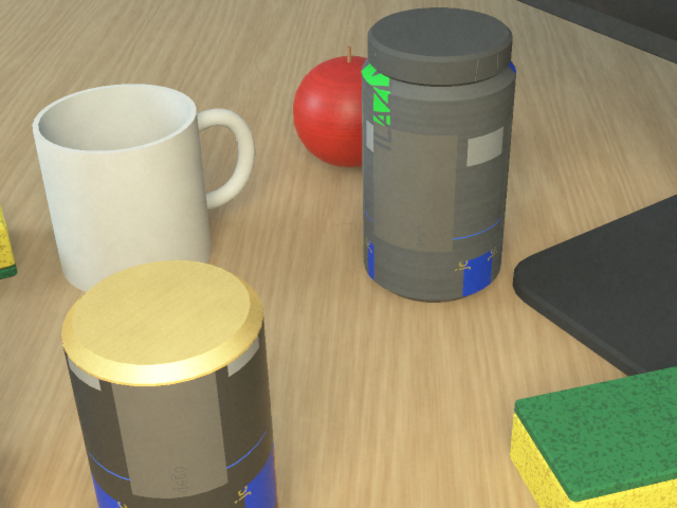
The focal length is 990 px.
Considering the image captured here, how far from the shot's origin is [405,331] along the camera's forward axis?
513 mm

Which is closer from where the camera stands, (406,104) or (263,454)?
(263,454)

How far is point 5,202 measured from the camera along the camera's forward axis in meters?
0.635

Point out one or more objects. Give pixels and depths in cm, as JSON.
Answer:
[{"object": "jar", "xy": [436, 151], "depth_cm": 47.8}, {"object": "mug", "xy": [134, 184], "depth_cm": 50.8}]

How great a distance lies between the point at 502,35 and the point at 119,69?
429 millimetres

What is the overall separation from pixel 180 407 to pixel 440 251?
229 mm

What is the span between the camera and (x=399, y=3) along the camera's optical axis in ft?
3.063

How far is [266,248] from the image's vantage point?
583 mm

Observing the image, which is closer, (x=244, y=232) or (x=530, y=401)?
(x=530, y=401)

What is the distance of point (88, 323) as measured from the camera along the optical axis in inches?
12.65

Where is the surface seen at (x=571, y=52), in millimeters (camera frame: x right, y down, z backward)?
(193, -167, -824)

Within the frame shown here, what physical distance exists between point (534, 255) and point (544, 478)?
0.179 meters

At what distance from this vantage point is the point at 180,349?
0.309 m

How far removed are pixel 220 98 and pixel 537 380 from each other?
15.09 inches

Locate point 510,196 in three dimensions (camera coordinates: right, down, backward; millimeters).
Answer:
(108, -36, -627)

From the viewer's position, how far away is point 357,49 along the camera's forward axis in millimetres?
840

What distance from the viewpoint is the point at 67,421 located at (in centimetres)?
46.2
